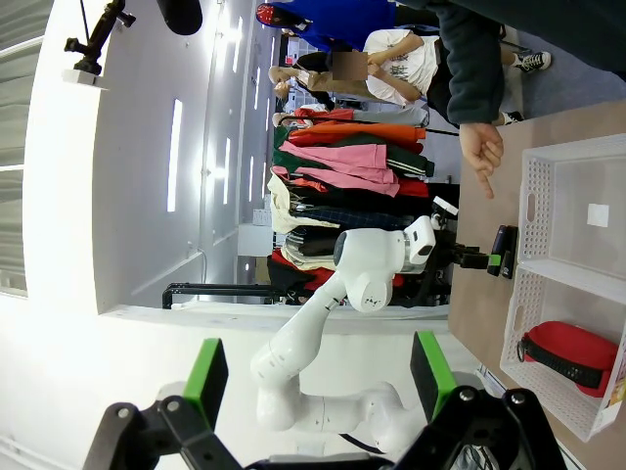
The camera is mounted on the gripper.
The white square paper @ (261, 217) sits 5.380 m from the camera.
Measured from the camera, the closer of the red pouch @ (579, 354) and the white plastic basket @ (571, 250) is the red pouch.
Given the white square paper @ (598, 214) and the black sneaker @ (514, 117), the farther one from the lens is the black sneaker.
